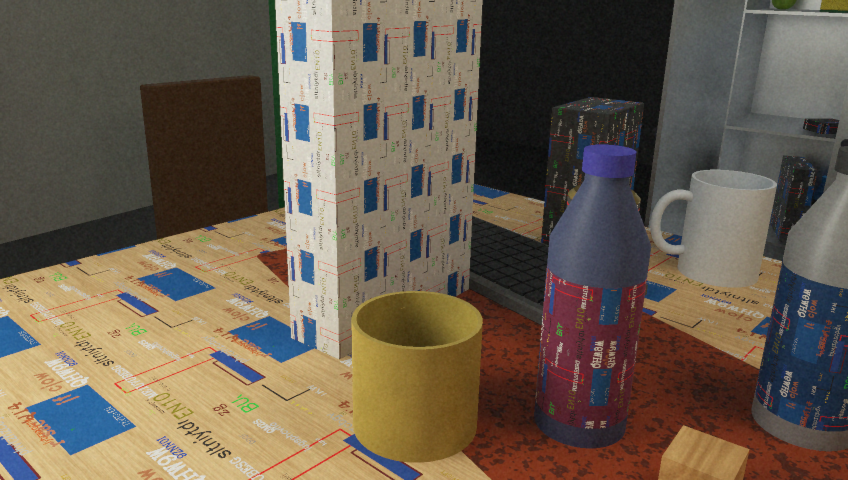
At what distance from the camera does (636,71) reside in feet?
13.069

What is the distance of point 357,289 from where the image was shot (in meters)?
0.548

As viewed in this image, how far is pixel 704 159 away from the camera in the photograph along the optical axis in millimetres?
1924

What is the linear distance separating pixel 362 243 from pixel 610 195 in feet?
0.670

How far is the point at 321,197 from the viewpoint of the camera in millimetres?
514

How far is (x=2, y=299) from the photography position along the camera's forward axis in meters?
0.640

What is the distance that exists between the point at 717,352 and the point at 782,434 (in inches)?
4.62

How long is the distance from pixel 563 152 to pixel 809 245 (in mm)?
335

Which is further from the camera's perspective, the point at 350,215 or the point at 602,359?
the point at 350,215

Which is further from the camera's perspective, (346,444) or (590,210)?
(346,444)

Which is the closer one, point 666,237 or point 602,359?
point 602,359

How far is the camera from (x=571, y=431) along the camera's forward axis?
0.450 meters

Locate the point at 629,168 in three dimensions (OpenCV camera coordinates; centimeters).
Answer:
(11.9, -4.1, 40.8)

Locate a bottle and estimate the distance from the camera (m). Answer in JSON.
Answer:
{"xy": [593, 306], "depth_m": 0.418}

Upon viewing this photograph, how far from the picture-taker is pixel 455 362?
0.418 metres

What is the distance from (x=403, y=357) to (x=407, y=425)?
0.151 feet

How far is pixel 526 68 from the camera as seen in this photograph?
4.378 m

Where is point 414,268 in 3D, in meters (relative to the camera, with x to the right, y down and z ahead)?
(-0.008, 0.024, 0.602)
